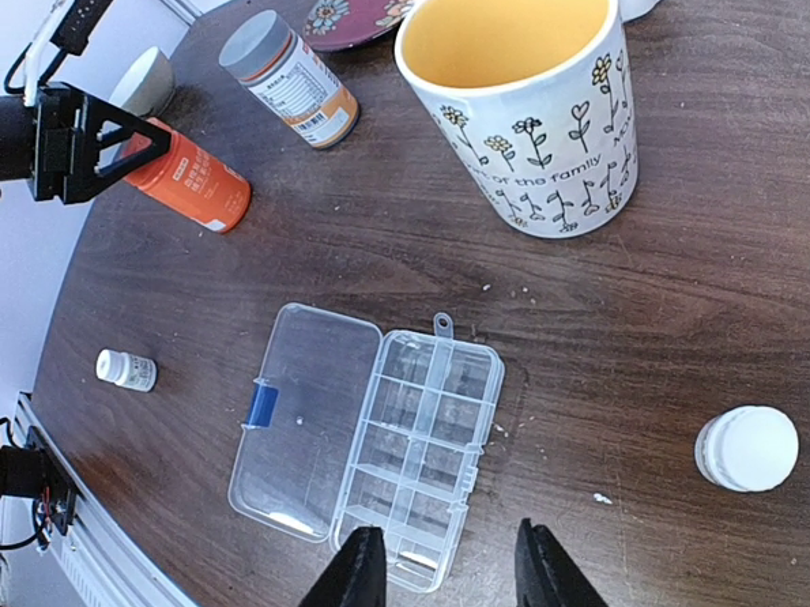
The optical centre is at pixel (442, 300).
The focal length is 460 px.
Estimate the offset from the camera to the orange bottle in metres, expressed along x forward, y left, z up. [0.301, 0.192, 0.090]
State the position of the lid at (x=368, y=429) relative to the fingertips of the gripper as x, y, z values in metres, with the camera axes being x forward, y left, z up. [0.156, 0.043, -0.017]
